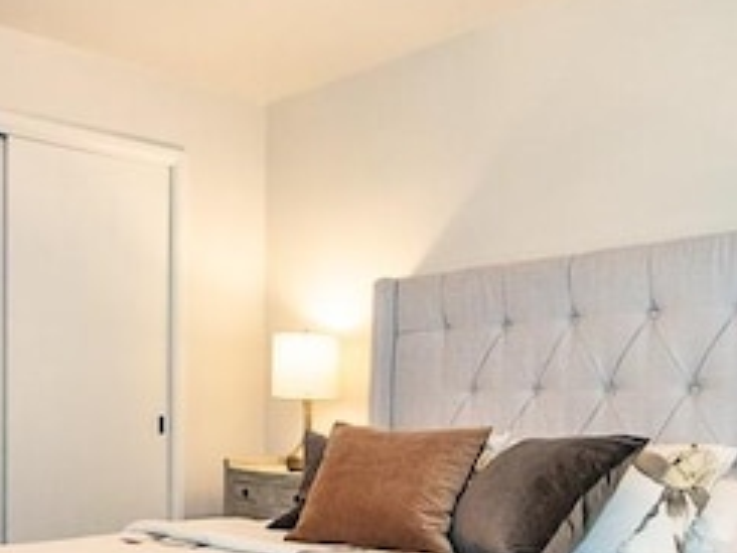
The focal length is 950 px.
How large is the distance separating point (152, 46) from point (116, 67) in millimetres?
235

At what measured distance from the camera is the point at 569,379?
3.01 meters

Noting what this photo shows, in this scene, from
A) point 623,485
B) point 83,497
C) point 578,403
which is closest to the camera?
point 623,485

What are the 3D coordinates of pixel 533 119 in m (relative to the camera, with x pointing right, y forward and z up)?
(0.54, 3.43, 0.51)

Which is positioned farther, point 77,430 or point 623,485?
point 77,430

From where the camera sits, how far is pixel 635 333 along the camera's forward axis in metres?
2.91

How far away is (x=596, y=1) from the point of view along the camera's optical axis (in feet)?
10.8

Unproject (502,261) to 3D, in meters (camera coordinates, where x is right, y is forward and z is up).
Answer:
(0.46, 3.44, 0.04)

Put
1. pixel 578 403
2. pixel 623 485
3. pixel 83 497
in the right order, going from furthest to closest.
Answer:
pixel 83 497 → pixel 578 403 → pixel 623 485

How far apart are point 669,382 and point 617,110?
36.1 inches

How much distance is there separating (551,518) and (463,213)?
1.62 m

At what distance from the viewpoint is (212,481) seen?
4.06 metres

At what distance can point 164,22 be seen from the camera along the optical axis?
3481mm

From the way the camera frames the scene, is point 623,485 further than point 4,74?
No

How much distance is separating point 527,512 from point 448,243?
5.22 ft

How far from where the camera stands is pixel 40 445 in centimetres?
349

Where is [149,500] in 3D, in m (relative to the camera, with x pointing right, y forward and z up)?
(-0.92, 3.82, -0.94)

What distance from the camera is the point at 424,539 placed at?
2252 mm

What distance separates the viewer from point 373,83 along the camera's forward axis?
3981 millimetres

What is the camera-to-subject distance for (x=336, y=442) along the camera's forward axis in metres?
2.66

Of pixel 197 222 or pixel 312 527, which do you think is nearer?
pixel 312 527

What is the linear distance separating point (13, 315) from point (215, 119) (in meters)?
1.31

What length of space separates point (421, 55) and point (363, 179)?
0.51m
